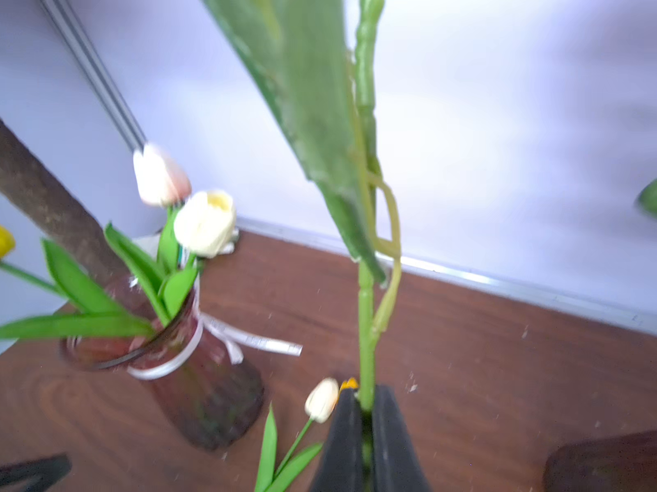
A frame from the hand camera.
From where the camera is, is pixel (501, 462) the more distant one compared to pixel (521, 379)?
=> no
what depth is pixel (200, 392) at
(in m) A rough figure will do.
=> approx. 0.30 m
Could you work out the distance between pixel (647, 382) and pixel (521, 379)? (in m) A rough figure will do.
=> approx. 0.17 m
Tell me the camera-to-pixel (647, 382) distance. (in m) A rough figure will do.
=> approx. 0.35 m
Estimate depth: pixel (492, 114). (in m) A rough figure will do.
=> approx. 0.32 m
